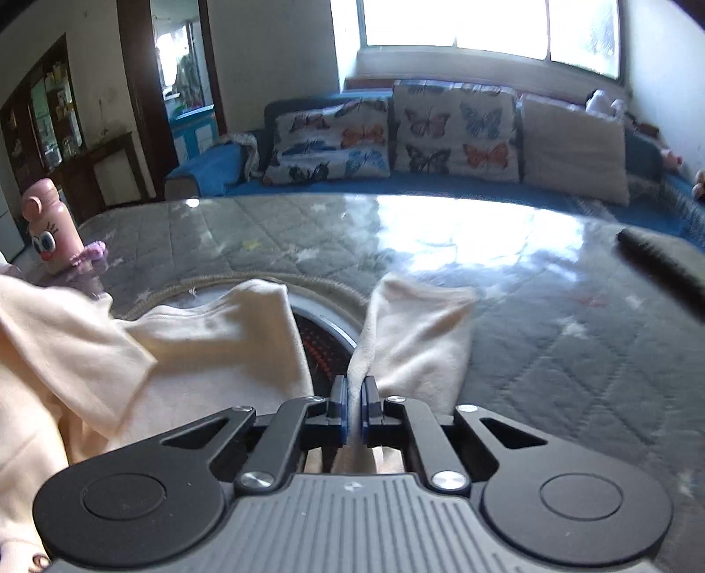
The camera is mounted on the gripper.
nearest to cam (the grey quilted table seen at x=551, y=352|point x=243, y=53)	grey quilted table seen at x=551, y=352
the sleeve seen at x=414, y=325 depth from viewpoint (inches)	8
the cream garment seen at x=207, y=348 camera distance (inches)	8
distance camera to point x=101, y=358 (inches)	6
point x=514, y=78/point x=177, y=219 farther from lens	point x=514, y=78
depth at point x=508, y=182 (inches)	53
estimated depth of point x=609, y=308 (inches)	9
